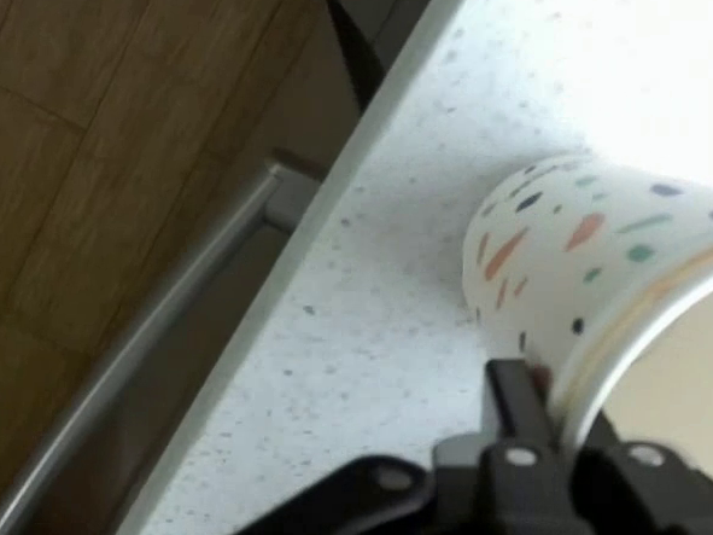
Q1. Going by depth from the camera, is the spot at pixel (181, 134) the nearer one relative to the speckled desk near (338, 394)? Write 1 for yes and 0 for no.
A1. 0

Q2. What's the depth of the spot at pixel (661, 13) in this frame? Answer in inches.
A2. Estimated at 9.3 inches.

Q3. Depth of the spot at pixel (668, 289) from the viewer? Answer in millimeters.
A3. The camera is 140 millimeters from the spot at pixel (668, 289).

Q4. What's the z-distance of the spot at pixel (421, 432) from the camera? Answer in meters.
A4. That's 0.279 meters.

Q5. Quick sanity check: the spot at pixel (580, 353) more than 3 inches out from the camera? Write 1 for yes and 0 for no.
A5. 1

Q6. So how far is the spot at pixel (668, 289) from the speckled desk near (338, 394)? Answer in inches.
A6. It's about 5.8 inches.

